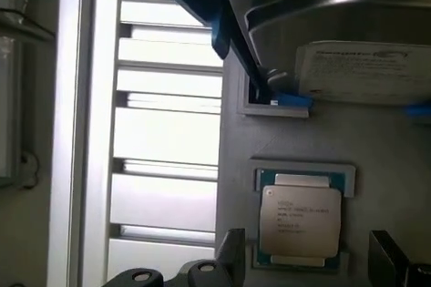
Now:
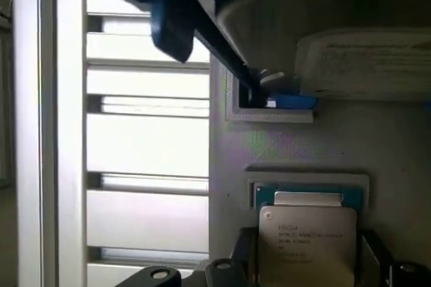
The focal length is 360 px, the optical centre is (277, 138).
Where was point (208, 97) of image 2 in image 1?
[220, 96]
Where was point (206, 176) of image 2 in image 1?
[216, 164]
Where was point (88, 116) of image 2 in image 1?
[117, 109]
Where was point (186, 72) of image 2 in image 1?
[202, 74]
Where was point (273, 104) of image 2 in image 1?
[276, 103]
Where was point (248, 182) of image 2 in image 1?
[252, 168]
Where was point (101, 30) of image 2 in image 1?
[130, 36]
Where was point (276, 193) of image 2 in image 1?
[277, 175]
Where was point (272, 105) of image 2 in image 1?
[275, 104]
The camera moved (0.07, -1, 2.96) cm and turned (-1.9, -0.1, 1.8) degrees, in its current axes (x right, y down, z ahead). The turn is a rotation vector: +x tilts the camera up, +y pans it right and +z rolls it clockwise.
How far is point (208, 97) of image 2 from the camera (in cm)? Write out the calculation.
Same point in image 1: (220, 96)
Lens distortion: small
Corrected for the turn = (220, 96) rotated by (1.9, 0.1, -1.8) degrees = (219, 86)
Parallax in x = 219 - 208 = 11 px
Pixels from centre = 219 - 277 = -58 px
Depth = (focal length * move right - pixels from centre * move ahead) / parallax = (360 * 0.07 - (-58) * 2.96) / 11 = (25.2 - (-171.68)) / 11 = 196.88 / 11 = 17.9 cm
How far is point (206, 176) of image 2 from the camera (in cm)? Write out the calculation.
Same point in image 1: (216, 164)
Lens distortion: small
Corrected for the turn = (216, 164) rotated by (1.9, 0.1, -1.8) degrees = (217, 154)
Parallax in y = 154 - 176 = -22 px
Pixels from centre = 154 - 138 = 16 px
Depth = (focal length * move down - pixels from centre * move ahead) / parallax = (360 * (-1) - 16 * 2.96) / (-22) = (-360 - 47.36) / (-22) = -407.36 / (-22) = 18.5 cm
